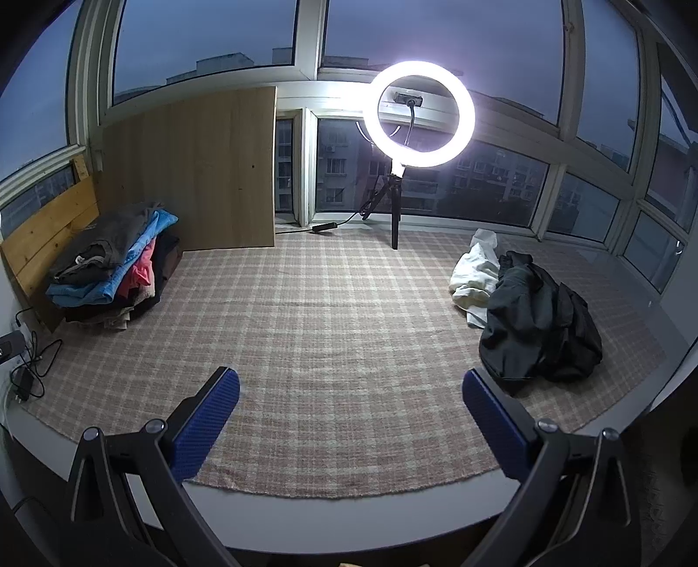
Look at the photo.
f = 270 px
Tell me the distance from the viewpoint to the spot at pixel column 221, row 326. [centimetres]
43.2
How do the spot at pixel column 256, row 260 and the spot at pixel column 239, row 344 compare, which is closer to the camera?
spot at pixel column 239, row 344
Is it the spot at pixel column 302, row 96 or the crumpled black garment at column 541, row 322 that's farther from the camera?
spot at pixel column 302, row 96
Distance of the checked cloth at column 331, row 331 from the lens? [centimetres]
44.8
Between the spot at pixel column 347, row 422 and the spot at pixel column 415, row 283, what's closest to the camera?
spot at pixel column 347, row 422
